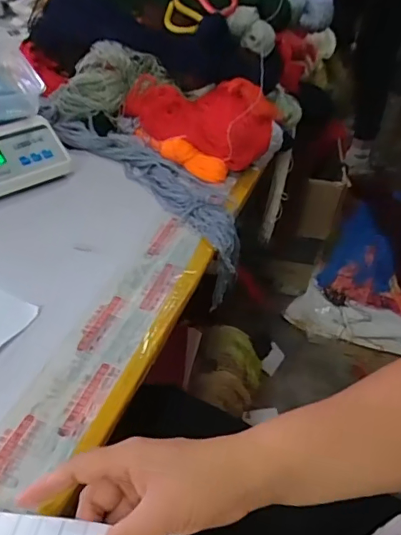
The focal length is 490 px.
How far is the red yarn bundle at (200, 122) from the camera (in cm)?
74.8
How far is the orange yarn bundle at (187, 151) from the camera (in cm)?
73.5
